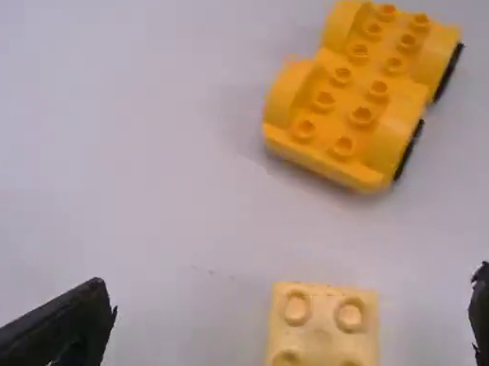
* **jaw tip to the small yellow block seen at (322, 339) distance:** 1.9 cm
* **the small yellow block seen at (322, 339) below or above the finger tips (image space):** below
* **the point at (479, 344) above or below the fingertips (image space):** below
